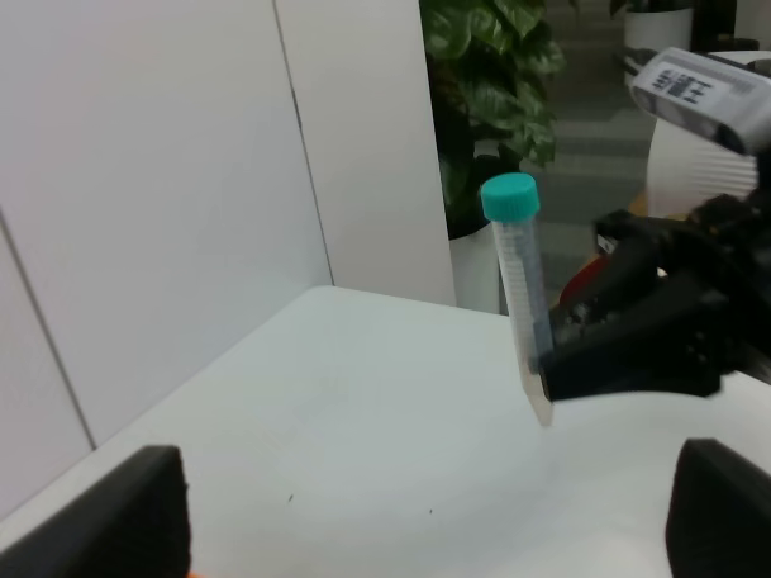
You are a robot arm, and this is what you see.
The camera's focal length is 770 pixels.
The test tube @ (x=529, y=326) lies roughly 0.179 meters from the fingertips.
